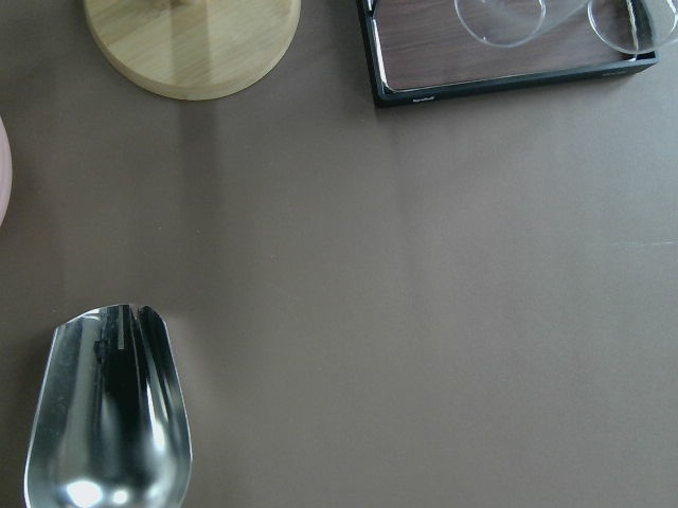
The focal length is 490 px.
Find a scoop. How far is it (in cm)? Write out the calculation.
Location: (106, 413)
Edges: (36, 406), (184, 406)
Apparent size = 184 - 36 = 148 px
Actual size ~ 8.8 cm
Distance = focal length * actual size / apparent size = 490 * 8.8 / 148 = 29.1 cm
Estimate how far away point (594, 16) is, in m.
0.362
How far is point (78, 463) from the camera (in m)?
0.294
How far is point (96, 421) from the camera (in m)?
0.299
